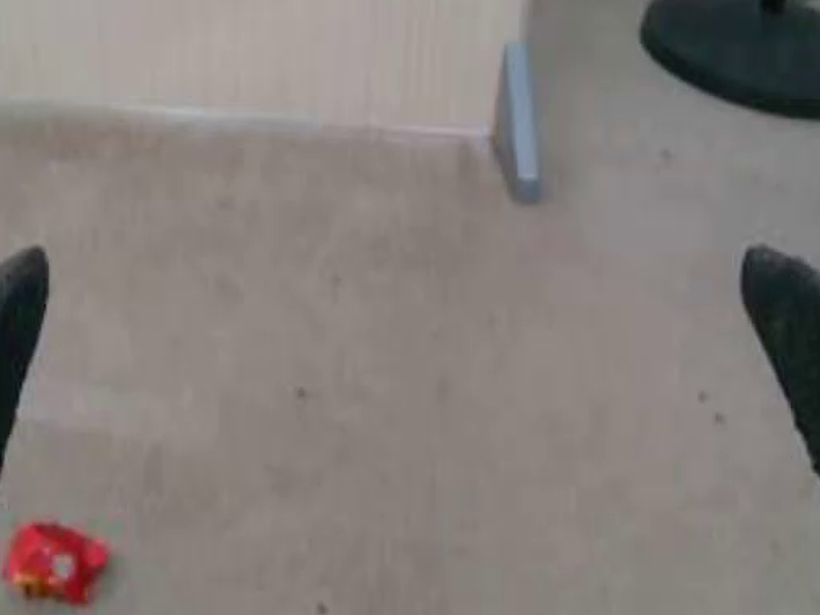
Length of the red wrapper (longest side)? Use a full sentence.
Answer:
The actual length of the red wrapper is close to 0.066 meters.
How far does the red wrapper lie from the point of view of this shot? Use a full sentence.
Answer:
The depth at the red wrapper is 0.565 meters.
